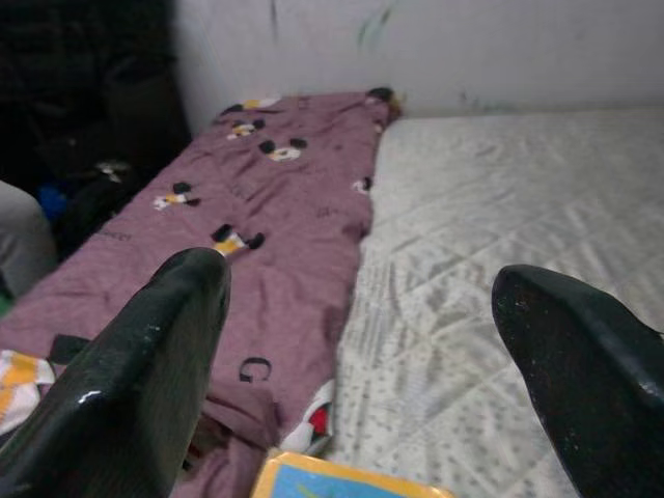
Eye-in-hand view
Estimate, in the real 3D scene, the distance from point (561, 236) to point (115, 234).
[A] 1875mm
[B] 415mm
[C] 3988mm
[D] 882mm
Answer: [D]
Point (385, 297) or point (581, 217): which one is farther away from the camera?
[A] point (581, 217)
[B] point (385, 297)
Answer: [A]
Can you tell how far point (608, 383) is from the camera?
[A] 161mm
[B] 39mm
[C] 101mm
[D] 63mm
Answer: [D]
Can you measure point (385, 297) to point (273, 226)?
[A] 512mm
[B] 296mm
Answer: [B]
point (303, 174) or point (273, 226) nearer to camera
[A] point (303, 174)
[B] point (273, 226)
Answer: [B]
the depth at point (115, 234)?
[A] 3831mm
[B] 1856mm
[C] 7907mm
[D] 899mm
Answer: [D]
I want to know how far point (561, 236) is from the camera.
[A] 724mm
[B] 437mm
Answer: [A]
